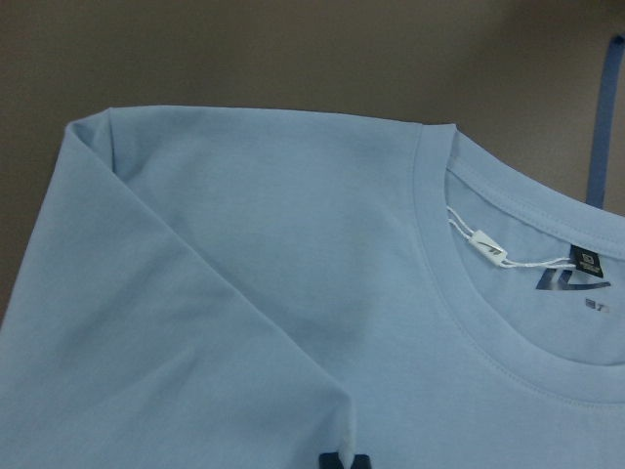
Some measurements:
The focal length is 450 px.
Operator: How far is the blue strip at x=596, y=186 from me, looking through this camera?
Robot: Approximately 9.5in.
